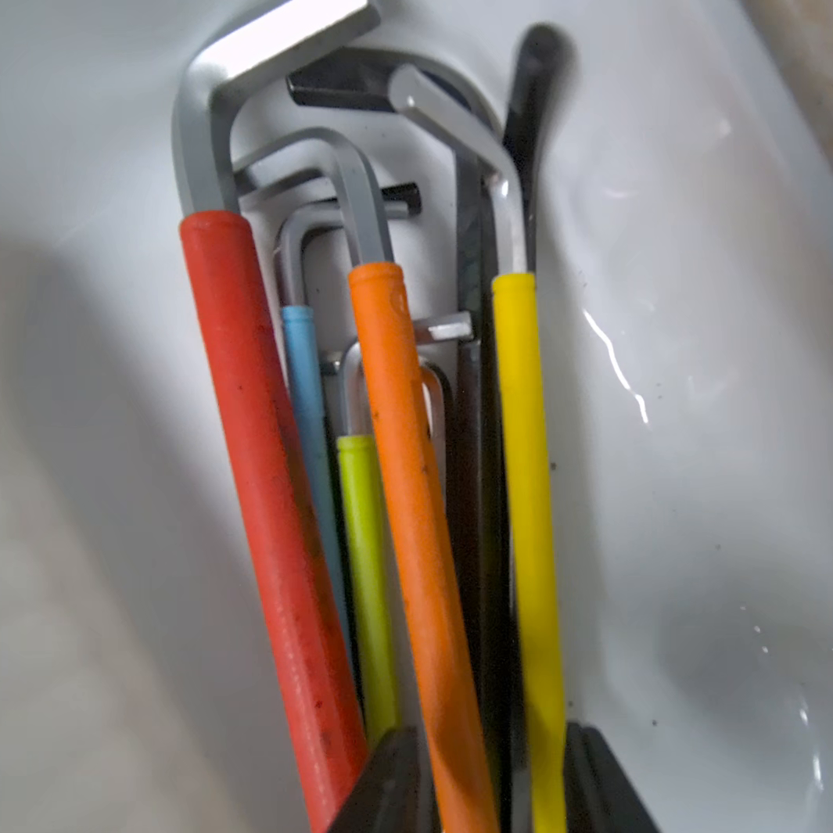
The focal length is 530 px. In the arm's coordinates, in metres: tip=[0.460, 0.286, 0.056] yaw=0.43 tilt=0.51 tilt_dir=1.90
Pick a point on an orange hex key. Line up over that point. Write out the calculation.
Orange hex key: at (408, 486)
Spot straight below the gripper: (465, 750)
Offset right in the picture ≈ -0.011 m
Offset up in the picture ≈ 0.046 m
Picture right, in the arm's axes = (cos(yaw), sin(yaw)) = (cos(0.43), sin(0.43)) = (0.909, 0.417)
Picture up, in the arm's axes = (-sin(yaw), cos(yaw)) = (-0.417, 0.909)
Move = offset right · picture right + offset up · picture up = -0.011 · (0.909, 0.417) + 0.046 · (-0.417, 0.909) = (-0.029, 0.037) m
Target = tip + move = (0.460, 0.286) + (-0.029, 0.037) = (0.431, 0.323) m
Length of the move = √((-0.029)² + 0.037²) = 0.047 m
Lined up before moving (within 0.02 m)? 0.047 ≥ 0.02, so no
